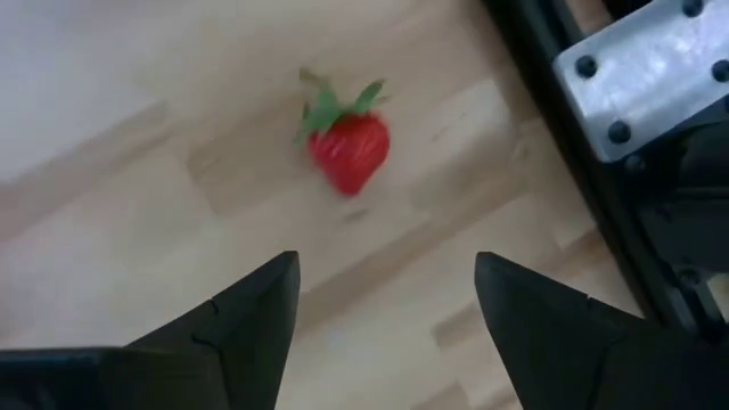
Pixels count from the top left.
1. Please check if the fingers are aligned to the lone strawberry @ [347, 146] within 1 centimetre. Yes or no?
no
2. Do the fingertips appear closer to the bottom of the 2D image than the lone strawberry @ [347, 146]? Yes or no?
yes
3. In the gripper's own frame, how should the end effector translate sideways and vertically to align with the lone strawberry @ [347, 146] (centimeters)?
left by 2 centimetres, up by 3 centimetres
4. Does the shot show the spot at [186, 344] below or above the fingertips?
below
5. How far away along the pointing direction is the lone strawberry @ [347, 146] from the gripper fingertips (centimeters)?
around 4 centimetres
